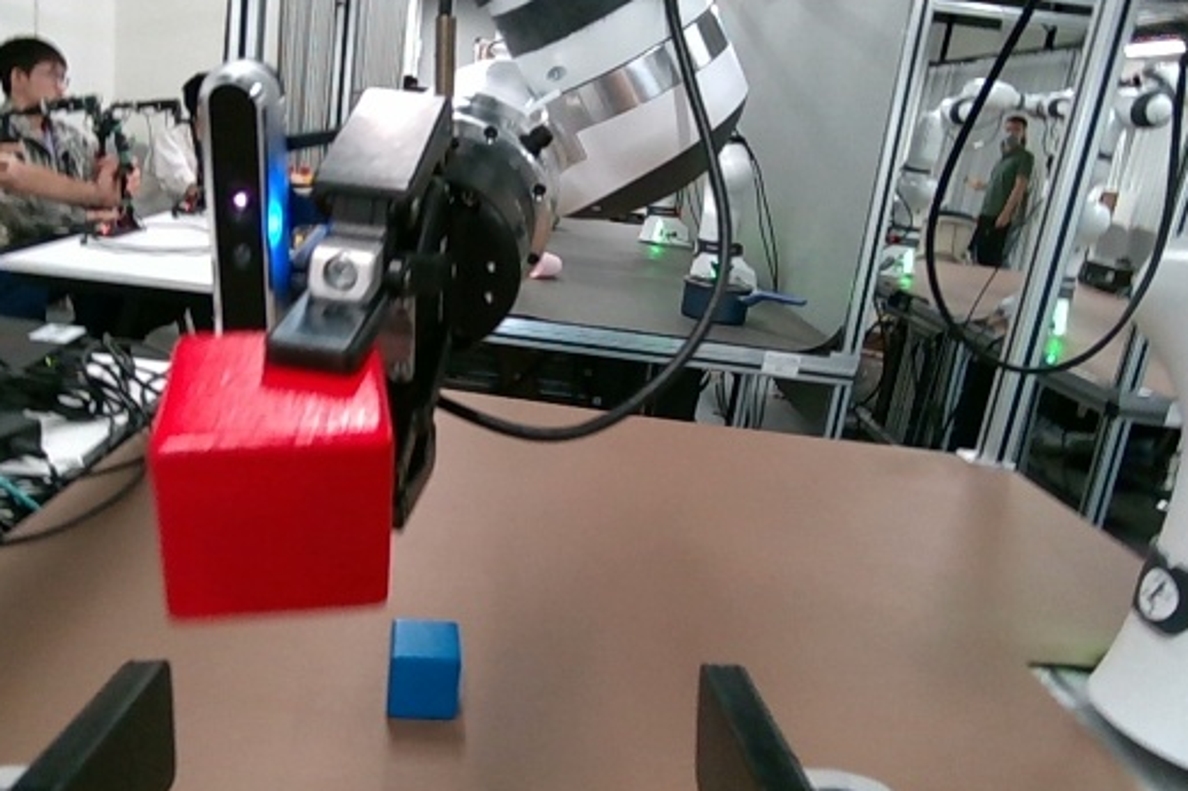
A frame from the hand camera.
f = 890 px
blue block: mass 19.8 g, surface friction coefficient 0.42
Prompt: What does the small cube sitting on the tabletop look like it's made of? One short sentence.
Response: It looks like painted wood.

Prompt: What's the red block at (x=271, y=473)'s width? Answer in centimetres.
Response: around 6.8 centimetres

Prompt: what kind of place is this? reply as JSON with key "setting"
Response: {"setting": "robotics lab"}

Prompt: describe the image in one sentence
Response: A robot arm holds a red block above a brown table with a small blue block on it, with other robot arms and two people in the background.

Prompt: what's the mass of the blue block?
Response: 19.8 g

